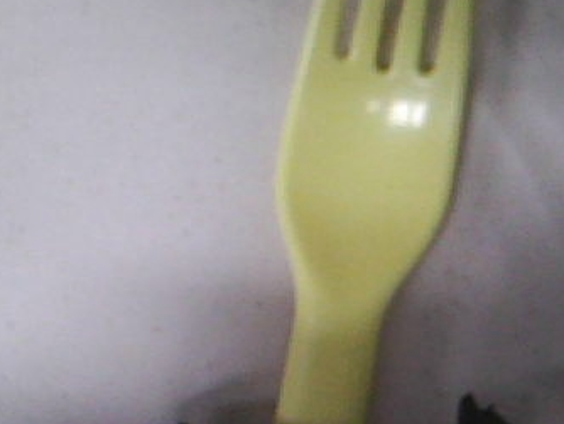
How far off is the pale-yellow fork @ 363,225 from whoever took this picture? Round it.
12 cm.
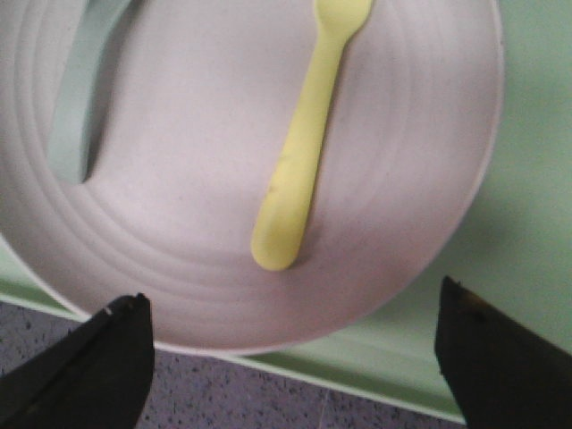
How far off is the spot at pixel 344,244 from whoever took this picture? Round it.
20 cm.
